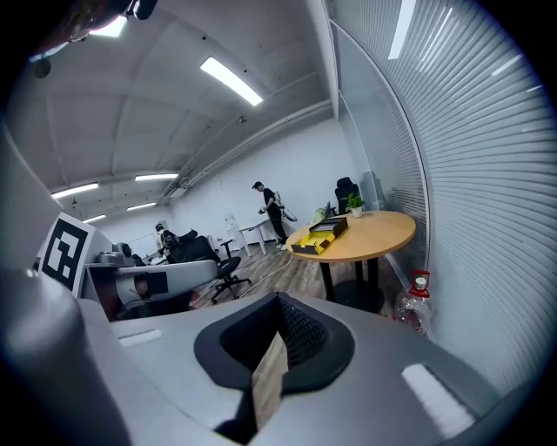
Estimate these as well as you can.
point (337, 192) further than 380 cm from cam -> no
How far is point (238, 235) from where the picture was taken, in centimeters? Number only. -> 422
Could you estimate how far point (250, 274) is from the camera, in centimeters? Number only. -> 227
